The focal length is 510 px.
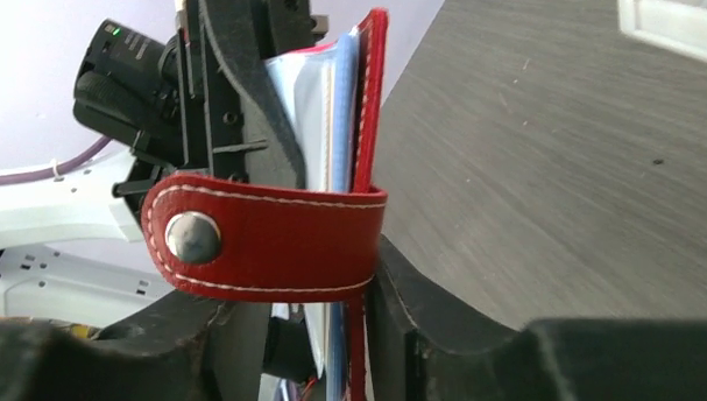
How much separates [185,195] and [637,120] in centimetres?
34.4

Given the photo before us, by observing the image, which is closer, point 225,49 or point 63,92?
point 225,49

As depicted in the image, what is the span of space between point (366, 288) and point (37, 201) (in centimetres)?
35.0

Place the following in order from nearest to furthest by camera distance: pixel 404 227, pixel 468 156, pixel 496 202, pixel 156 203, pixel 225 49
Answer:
pixel 156 203 → pixel 225 49 → pixel 496 202 → pixel 468 156 → pixel 404 227

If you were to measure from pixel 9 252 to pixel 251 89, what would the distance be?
0.360 m

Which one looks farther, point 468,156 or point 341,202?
point 468,156

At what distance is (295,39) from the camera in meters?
0.235

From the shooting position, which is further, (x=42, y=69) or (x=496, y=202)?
(x=42, y=69)

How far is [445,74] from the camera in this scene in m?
0.589

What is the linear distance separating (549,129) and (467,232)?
109mm

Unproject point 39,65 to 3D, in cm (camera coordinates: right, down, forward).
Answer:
(-42.1, -18.0, 64.1)

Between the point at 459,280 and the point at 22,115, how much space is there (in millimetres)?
621

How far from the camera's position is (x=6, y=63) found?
63.1 centimetres

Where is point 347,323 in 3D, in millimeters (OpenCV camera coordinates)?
(-2, 28, 116)

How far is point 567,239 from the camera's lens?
0.355m

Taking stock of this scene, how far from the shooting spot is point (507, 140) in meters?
0.449

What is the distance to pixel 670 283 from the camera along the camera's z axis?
0.937 ft

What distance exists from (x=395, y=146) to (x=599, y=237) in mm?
325

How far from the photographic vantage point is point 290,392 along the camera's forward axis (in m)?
0.604

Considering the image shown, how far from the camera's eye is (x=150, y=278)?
495 mm

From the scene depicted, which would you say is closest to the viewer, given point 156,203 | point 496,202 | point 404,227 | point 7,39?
point 156,203

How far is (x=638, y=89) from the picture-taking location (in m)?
0.351

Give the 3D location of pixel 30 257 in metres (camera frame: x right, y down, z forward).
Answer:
(-0.294, 0.052, 0.442)
